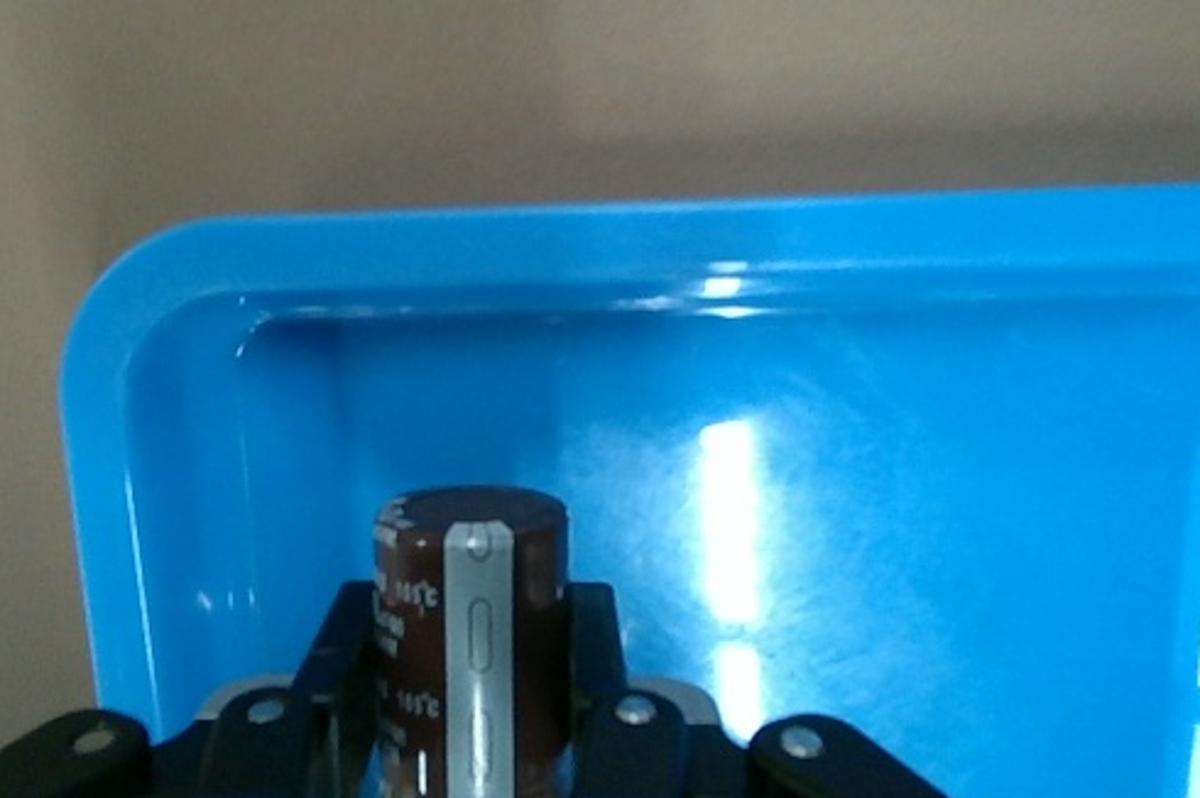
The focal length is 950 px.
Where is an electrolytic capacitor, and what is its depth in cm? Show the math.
Pixel: (466, 554)
Endpoints: (379, 667), (567, 664)
Size in pixels = sqrt((567 - 379)^2 + (667 - 664)^2) = 188 px
Physical size ≈ 2.7 cm
Depth = focal length * physical size / size in pixels = 950 * 2.7 / 188 = 13.6 cm
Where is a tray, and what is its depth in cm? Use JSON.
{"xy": [476, 248], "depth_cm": 16.7}
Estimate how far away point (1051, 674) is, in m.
0.211
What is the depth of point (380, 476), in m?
0.211
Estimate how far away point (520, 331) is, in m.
0.203
